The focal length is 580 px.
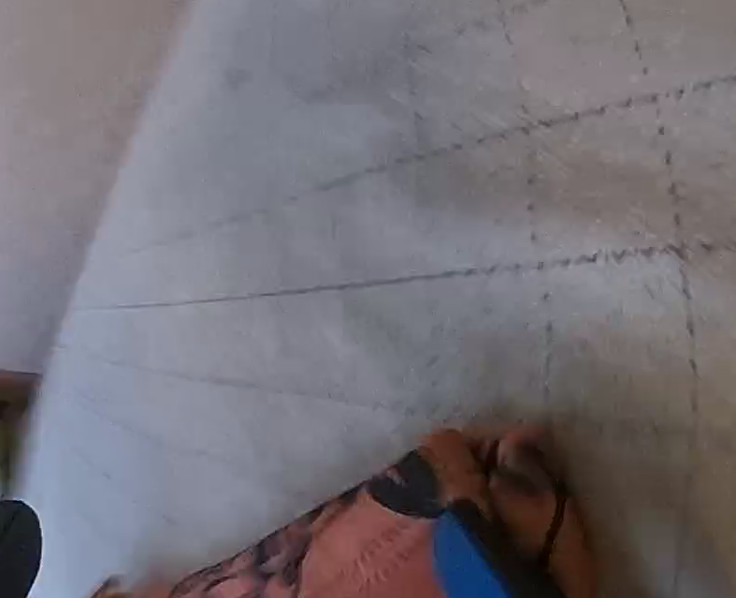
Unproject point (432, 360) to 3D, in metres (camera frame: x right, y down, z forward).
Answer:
(0.018, 0.017, 0.159)

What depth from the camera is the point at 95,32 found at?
0.39 meters

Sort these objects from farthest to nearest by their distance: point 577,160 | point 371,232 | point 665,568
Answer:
point 371,232 → point 577,160 → point 665,568

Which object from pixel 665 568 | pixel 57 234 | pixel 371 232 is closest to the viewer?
pixel 665 568

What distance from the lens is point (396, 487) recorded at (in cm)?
13.2

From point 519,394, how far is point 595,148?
0.06 metres

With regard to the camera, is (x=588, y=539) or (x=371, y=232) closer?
(x=588, y=539)

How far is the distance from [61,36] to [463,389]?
1.436 ft

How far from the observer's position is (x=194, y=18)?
1.241 feet

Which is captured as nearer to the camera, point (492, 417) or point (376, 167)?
point (492, 417)

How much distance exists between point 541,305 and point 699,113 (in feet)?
0.20

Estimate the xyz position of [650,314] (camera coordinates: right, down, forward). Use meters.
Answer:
(0.062, 0.002, 0.114)

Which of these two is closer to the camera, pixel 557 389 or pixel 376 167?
pixel 557 389

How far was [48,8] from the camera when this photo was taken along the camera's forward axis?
38.0cm

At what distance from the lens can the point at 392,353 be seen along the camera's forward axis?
17.2cm

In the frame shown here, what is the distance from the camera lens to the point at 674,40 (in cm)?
11.5

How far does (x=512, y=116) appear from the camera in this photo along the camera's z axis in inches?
5.97

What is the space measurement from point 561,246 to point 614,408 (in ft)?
0.13

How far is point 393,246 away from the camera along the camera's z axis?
0.593 ft

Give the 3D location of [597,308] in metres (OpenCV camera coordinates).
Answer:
(0.053, 0.001, 0.124)

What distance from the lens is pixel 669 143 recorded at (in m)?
0.12

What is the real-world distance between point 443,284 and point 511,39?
0.246ft
